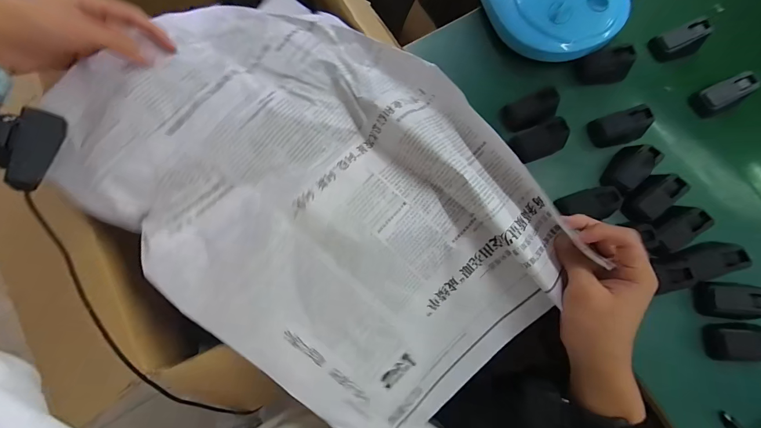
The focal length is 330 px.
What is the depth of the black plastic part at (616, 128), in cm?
45.3
